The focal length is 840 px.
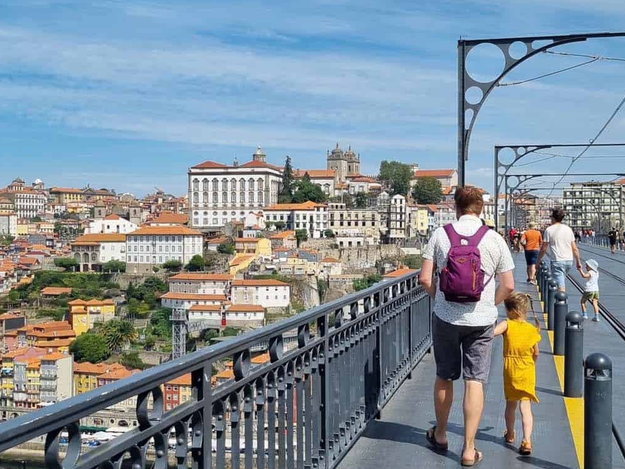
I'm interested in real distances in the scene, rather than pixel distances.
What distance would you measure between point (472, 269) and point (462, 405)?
2.55 metres

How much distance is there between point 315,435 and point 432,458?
1.22 meters

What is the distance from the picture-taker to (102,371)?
156ft

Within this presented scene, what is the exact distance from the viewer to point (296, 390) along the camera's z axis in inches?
176

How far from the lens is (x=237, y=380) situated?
3472 mm

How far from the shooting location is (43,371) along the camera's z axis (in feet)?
188

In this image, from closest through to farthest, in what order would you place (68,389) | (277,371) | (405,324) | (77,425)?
(77,425), (277,371), (405,324), (68,389)

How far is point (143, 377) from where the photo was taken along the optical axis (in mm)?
2547

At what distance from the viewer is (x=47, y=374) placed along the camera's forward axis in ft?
187

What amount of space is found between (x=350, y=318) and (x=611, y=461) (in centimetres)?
189

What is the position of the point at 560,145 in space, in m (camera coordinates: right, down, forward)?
(9.58, -3.41, 32.29)

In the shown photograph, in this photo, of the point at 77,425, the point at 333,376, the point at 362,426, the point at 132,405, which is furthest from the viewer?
the point at 362,426

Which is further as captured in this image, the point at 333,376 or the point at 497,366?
the point at 497,366

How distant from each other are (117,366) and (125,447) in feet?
185

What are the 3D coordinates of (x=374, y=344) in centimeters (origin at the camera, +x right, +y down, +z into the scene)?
(49, 88, 668)

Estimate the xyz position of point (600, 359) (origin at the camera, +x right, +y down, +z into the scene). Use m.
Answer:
(1.74, 0.76, 5.04)

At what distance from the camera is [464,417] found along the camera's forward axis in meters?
5.96

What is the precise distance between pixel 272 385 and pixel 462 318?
1.78 metres

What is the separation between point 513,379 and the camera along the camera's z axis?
5.73 m

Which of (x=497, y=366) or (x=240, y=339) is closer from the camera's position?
(x=240, y=339)

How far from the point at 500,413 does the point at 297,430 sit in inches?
119

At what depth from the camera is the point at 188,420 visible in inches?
119

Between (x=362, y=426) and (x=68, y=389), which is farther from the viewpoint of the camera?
(x=68, y=389)
